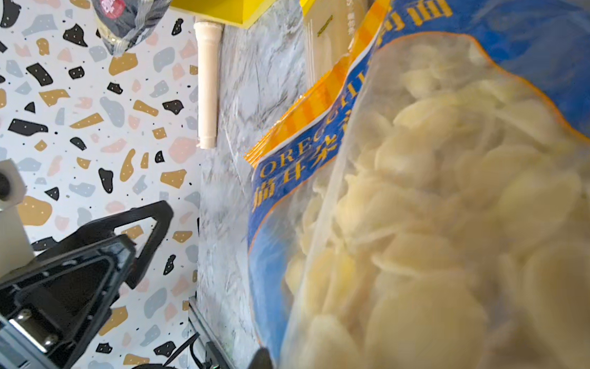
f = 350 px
In this image, the depth of the spot at pixel [242, 225] is roughly 19.9 in.
The spot at pixel [119, 252] appears at a camera distance of 9.4 in.
The distance of the spot at pixel [165, 336] from the spot at pixel [108, 310] is about 24.9 in.
For the spot at pixel [165, 336] versus the spot at pixel [108, 310], the deeper object is the spot at pixel [165, 336].
From the viewpoint of this photo, the spot at pixel [320, 185] is 5.4 in away.
The spot at pixel [52, 38] lies at roughly 28.6 in from the camera.
The spot at pixel [216, 42] sits 24.8 in from the camera.
Taking depth into account, the spot at pixel [119, 252] and the spot at pixel [320, 185] are 6.4 in apart.
